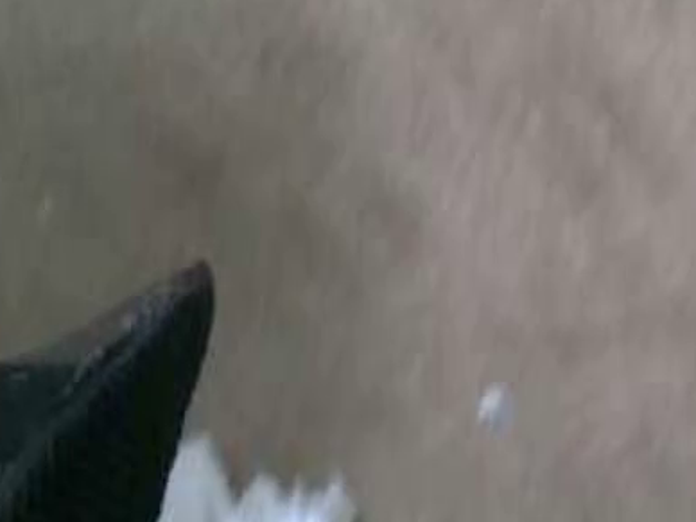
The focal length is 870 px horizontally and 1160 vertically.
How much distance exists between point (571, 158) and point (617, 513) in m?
0.11

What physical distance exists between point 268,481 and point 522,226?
0.12 metres

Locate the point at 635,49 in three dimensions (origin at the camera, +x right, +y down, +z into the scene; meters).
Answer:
(0.124, -0.069, 0.364)

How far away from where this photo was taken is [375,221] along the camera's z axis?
0.36 meters

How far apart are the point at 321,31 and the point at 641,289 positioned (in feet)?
0.55

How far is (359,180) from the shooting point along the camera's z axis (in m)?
0.36

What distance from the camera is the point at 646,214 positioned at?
0.33 m

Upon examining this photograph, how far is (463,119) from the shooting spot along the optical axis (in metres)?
0.36

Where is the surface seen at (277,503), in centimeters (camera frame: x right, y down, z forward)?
(-2.3, 6.3, 31.3)

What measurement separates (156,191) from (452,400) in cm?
14.3

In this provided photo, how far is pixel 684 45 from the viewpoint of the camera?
361 mm

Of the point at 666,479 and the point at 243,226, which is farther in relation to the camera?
the point at 243,226

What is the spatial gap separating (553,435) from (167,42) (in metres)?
0.22

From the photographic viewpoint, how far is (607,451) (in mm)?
305

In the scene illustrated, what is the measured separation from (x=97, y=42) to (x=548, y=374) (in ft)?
0.77

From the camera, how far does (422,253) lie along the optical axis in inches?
13.72

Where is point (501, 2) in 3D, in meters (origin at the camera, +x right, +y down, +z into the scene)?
(0.069, -0.087, 0.388)

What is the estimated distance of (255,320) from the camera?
355mm

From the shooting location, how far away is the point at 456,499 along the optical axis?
0.31 metres
